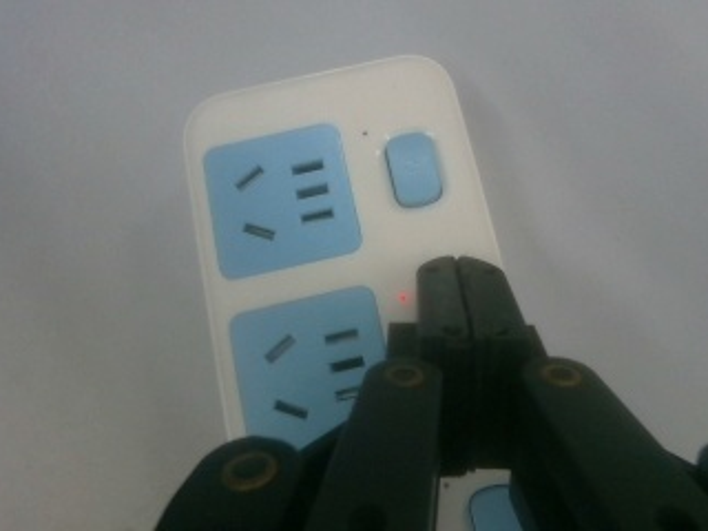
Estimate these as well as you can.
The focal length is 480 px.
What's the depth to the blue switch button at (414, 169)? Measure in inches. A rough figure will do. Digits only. 5
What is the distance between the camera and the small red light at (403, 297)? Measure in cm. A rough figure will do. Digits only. 11
